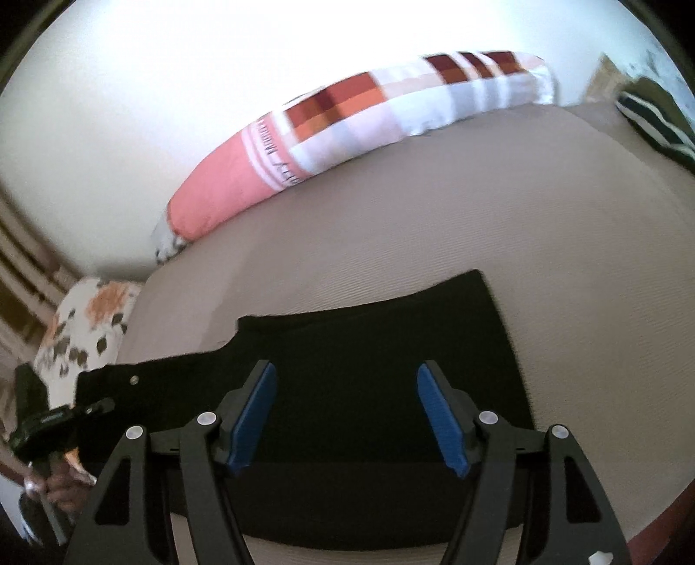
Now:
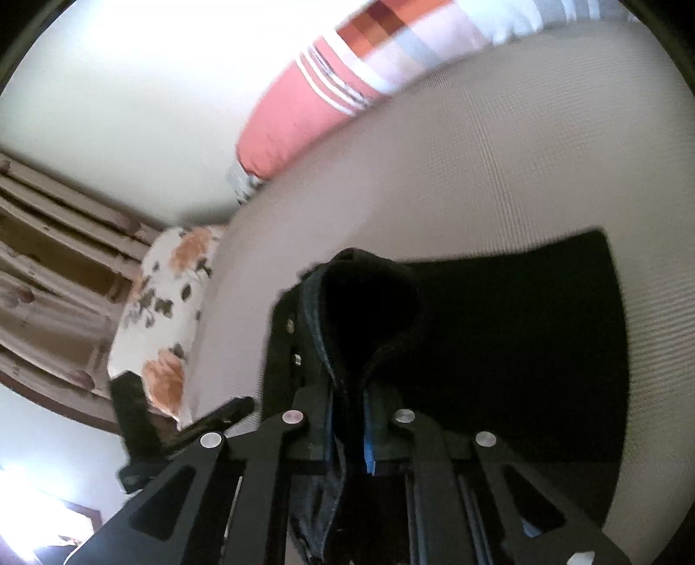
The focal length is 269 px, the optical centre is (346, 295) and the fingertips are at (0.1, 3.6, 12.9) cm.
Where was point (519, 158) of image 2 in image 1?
[417, 230]
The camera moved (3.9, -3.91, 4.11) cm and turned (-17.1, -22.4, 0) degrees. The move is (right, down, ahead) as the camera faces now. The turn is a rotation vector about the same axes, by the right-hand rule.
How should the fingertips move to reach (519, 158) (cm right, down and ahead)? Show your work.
Match in image 1: (417, 230)
Lens distortion: too large to triangulate
Depth: about 16.1 cm
Right of the camera: about 13.8 cm
Down from the camera: about -11.0 cm
Offset = (right, down, depth) - fingertips = (13.8, -11.0, 16.1) - (0.1, 3.6, 12.9) = (13.7, -14.6, 3.2) cm
Between the fingers? no
